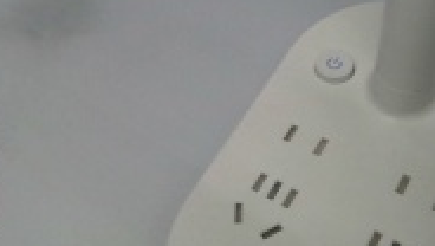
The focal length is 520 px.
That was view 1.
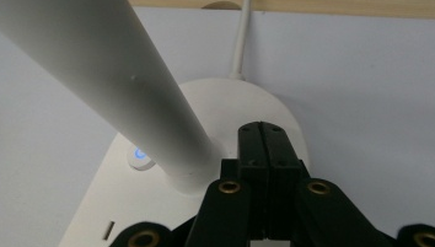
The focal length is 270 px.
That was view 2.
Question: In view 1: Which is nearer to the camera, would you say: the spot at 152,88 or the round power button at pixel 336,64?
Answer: round power button at pixel 336,64

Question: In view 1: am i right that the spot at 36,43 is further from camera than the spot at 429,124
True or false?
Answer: true

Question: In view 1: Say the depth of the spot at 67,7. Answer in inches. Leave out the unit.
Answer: 12.0

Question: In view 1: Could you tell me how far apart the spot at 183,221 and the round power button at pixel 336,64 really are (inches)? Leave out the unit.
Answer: 3.5

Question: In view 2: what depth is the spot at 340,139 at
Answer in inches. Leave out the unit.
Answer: 5.6

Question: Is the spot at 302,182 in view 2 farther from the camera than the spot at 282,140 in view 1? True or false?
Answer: false

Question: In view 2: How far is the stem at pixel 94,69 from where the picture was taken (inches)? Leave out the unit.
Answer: 2.2

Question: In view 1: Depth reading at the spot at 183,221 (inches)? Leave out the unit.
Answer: 7.6

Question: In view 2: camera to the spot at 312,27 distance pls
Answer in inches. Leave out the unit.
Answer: 7.2

